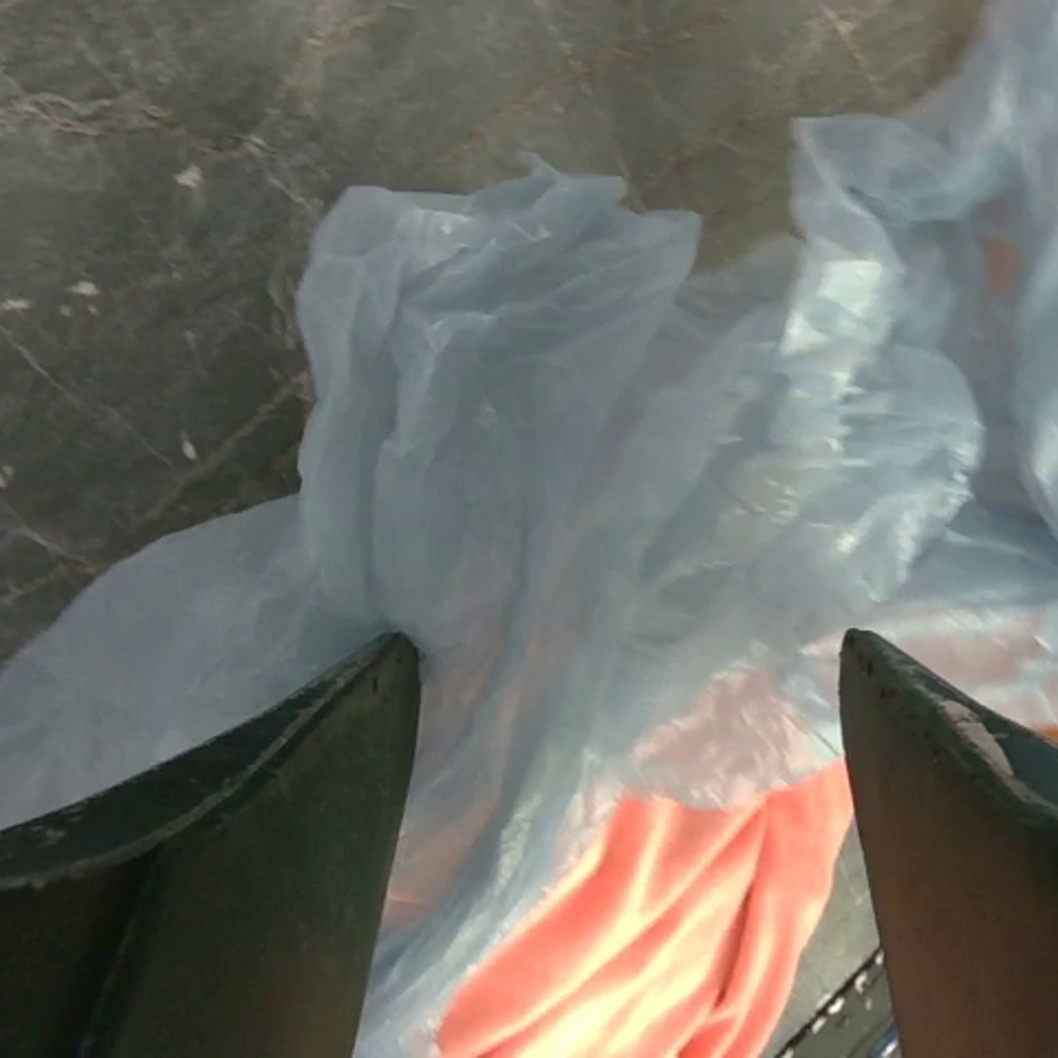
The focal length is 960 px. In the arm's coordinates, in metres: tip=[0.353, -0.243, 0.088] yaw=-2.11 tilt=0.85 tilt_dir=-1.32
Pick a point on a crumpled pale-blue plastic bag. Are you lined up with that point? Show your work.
Crumpled pale-blue plastic bag: pixel (635, 444)
Where the gripper would land if lowered vertically: (624, 651)
Error right in the image ≈ -0.002 m
Error up in the image ≈ 0.035 m
Image right, in the arm's axes = (cos(yaw), sin(yaw)) = (cos(-2.11), sin(-2.11)) = (-0.513, -0.858)
Image up, in the arm's axes = (-sin(yaw), cos(yaw)) = (0.858, -0.513)
Move = error right · image right + error up · image up = -0.002 · (-0.513, -0.858) + 0.035 · (0.858, -0.513) = (0.031, -0.016) m
New position = tip + move = (0.353, -0.243) + (0.031, -0.016) = (0.384, -0.259) m
Distance to move = √(0.031² + (-0.016)²) = 0.035 m
Lined up (within 0.02 m)? 0.035 ≥ 0.02, so no
